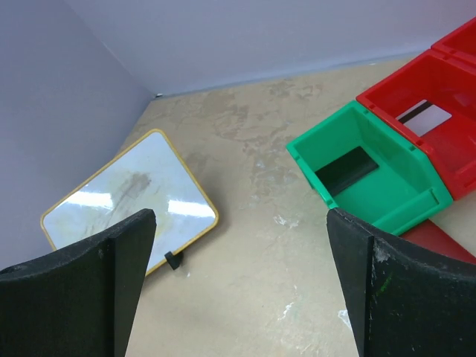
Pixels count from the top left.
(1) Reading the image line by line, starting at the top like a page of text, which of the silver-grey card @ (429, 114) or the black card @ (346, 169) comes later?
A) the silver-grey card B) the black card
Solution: B)
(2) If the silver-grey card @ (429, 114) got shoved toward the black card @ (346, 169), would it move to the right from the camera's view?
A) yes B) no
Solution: B)
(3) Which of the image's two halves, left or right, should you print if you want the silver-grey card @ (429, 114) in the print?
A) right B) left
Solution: A)
